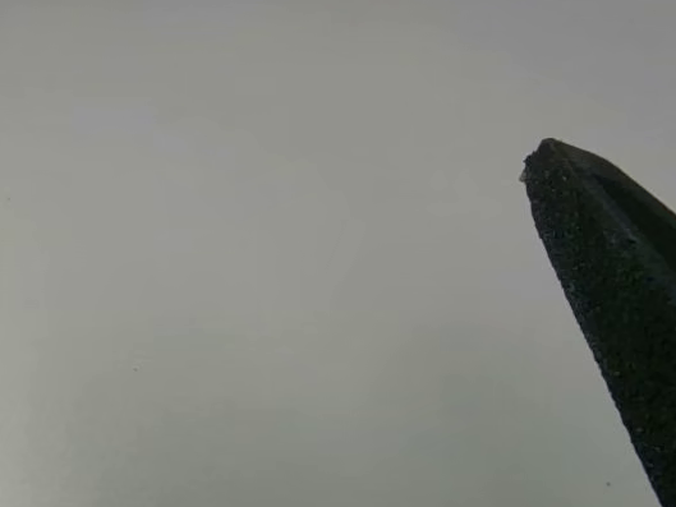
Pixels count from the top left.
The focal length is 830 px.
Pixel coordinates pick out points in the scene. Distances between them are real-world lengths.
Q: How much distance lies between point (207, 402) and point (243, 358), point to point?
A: Approximately 21 mm
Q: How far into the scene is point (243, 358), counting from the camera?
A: Approximately 268 mm
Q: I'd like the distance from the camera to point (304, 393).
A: Approximately 261 mm
